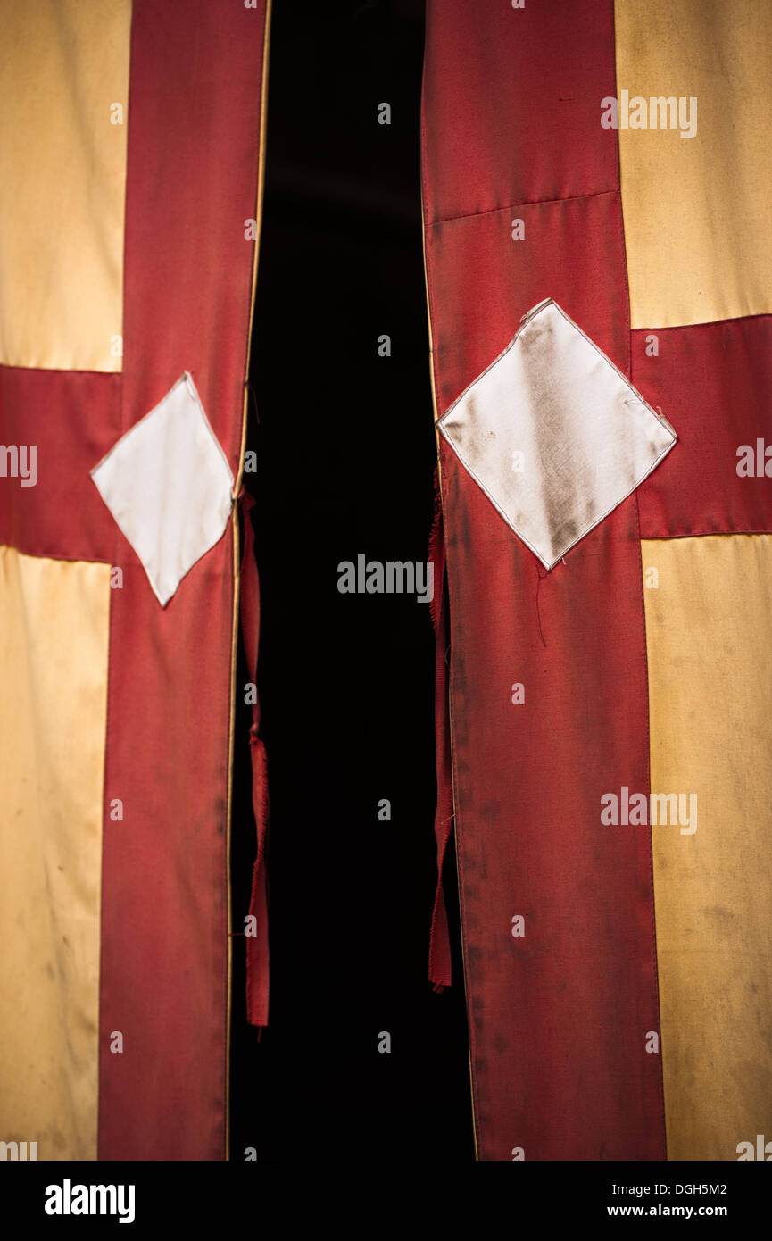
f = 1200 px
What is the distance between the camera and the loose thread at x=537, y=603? Around 75.2 cm
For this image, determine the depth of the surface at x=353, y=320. Around 96.5 cm
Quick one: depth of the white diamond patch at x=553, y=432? Around 75.8 cm
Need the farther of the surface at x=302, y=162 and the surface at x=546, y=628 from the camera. The surface at x=302, y=162
